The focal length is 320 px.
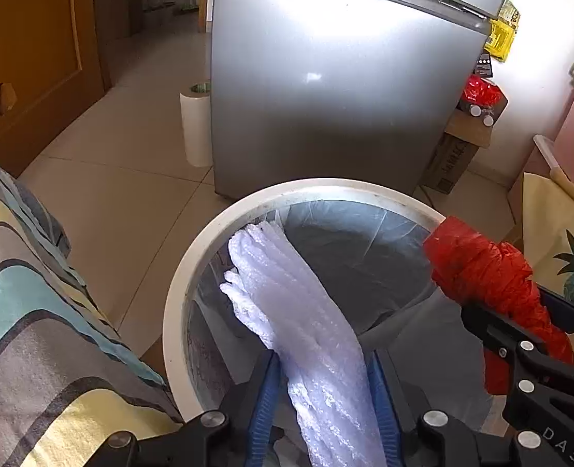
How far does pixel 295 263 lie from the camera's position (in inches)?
5.25

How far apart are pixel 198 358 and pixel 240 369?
78 mm

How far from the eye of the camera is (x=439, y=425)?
0.201 ft

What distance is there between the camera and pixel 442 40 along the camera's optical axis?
409mm

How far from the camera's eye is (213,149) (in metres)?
0.743

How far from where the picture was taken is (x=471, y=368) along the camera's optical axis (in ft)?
0.664

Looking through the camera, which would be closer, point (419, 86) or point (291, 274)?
point (291, 274)

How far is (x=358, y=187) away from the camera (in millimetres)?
258

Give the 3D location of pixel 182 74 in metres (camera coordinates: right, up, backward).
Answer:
(-0.567, 0.844, -1.478)

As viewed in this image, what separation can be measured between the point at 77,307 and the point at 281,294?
0.753 feet

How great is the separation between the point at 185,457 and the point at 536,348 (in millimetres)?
144

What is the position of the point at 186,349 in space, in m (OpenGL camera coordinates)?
(-0.059, -0.064, -0.167)

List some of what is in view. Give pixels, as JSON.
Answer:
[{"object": "striped cushion", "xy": [4, 327]}]

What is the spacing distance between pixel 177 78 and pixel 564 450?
1.771 m

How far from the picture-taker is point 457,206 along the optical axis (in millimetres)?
983

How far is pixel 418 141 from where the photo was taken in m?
0.570

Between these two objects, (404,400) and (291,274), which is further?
(291,274)

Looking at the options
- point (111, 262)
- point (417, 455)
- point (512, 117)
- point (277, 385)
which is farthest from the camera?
point (512, 117)
